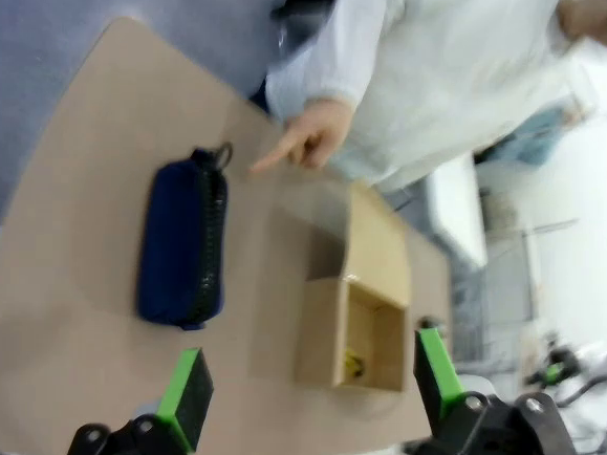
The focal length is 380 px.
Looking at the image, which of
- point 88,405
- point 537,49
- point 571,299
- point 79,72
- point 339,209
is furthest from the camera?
point 571,299

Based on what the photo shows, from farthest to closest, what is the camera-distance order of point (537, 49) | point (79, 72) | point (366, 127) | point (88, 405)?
point (366, 127) → point (537, 49) → point (79, 72) → point (88, 405)

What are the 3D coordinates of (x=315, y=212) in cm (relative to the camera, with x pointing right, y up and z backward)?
(2.2, 2.9, -73.1)

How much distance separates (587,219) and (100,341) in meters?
4.419

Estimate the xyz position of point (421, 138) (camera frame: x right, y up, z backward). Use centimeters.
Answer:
(23.8, 17.9, -72.8)

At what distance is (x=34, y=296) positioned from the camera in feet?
1.093

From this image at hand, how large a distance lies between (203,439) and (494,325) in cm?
369.4

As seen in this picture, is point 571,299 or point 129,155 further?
point 571,299

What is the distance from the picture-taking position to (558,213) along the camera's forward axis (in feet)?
11.678

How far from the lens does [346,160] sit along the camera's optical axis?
0.829m

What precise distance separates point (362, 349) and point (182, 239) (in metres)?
0.478

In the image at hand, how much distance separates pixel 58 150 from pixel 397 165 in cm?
66.2

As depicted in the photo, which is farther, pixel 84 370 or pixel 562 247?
pixel 562 247

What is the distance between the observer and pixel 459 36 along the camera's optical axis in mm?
543

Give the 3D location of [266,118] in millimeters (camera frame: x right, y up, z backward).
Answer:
(-67, 198, -674)

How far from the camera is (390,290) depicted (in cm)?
72.0

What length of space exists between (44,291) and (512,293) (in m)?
3.945

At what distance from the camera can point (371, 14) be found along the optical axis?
1.682ft

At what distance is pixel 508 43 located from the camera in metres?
0.533

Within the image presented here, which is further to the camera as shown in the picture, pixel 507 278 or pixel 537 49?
pixel 507 278

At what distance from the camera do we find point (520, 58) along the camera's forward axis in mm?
550

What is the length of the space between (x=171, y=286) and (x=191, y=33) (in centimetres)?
159.6

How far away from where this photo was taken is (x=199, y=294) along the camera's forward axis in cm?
39.7
